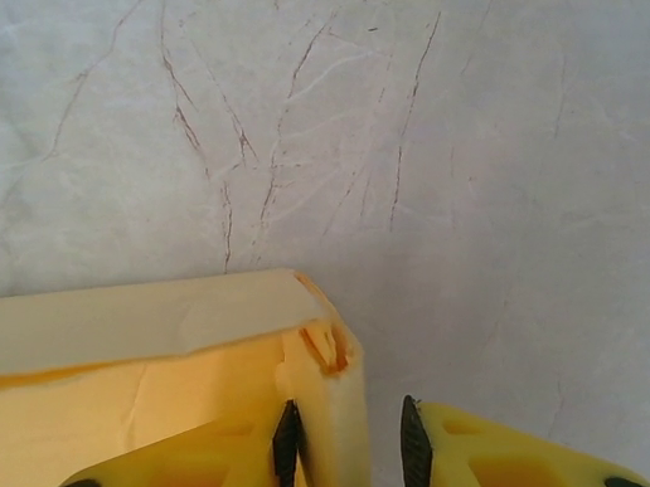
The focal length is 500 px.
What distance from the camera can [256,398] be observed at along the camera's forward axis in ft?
0.316

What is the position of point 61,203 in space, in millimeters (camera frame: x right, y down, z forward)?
(-47, -7, 89)

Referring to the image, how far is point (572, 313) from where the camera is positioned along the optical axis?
11.7cm

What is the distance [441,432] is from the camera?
0.247ft

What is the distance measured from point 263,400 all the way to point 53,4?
79 millimetres

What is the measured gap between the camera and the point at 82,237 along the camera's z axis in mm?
91

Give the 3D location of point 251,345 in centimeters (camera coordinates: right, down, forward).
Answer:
(-1.4, 1.9, 9.3)

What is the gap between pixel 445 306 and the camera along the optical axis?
109 mm

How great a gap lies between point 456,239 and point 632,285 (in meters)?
0.051

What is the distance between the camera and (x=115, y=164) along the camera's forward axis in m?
0.090

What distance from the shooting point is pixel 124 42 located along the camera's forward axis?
0.087 m

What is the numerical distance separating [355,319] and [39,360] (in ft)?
0.190

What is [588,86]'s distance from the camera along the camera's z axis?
0.107 m

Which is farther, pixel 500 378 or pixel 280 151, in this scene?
pixel 500 378

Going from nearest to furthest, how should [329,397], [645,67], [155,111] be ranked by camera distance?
[329,397] → [155,111] → [645,67]

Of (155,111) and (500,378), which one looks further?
(500,378)

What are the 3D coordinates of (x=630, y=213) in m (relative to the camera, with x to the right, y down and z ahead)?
(0.074, -0.007, 0.116)

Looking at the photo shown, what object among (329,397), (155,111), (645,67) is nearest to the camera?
(329,397)

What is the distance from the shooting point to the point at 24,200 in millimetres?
87

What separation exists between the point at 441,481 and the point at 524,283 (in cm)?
6.3

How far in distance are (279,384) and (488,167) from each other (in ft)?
0.205

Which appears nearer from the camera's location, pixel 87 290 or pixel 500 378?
pixel 87 290

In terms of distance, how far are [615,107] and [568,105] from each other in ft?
0.041
